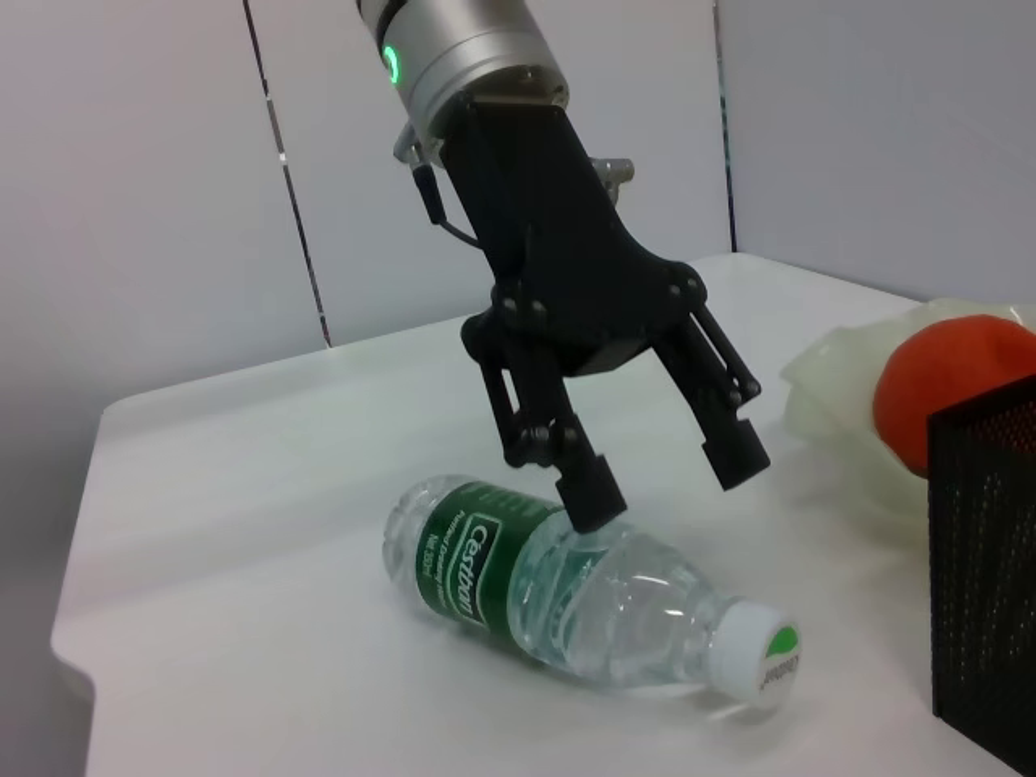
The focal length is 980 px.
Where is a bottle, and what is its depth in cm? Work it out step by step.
Pixel: (606, 606)
Edges: (563, 669), (621, 523)
Size in the image = √((621 - 563)² + (669 - 523)²) = 157 px
Physical size ≈ 5.7 cm
Distance = focal length × physical size / size in the image = 980 × 5.7 / 157 = 35.6 cm
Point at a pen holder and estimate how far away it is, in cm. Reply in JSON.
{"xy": [973, 481], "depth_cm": 27.8}
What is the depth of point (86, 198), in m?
0.783
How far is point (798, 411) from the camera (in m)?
0.499
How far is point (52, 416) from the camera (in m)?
0.826
